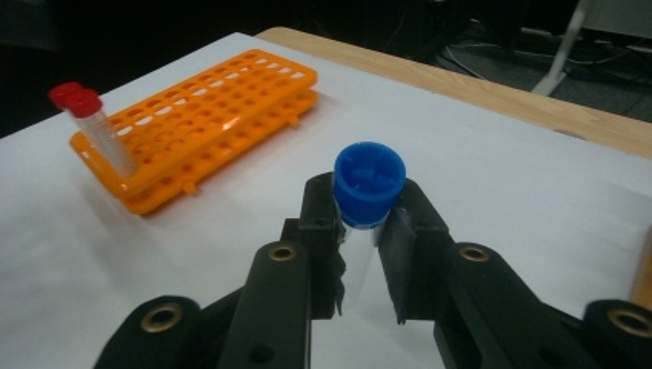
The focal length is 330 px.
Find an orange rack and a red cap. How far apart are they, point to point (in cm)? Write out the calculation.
Orange rack: at (188, 128), depth ≈ 32.4 cm
Red cap: at (82, 103), depth ≈ 23.0 cm
Offset in the image plane ≈ 3.6 cm
Depth offset = 32.4 - 23.0 = 9.4 cm
Total distance = √(offset in the image plane² + depth offset²) = √(3.6² + 9.4²) = 10.1 cm
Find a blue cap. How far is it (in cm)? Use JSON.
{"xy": [369, 166], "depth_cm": 7.5}
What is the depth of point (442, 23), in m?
1.717
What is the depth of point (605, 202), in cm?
27.6
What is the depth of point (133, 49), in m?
0.938
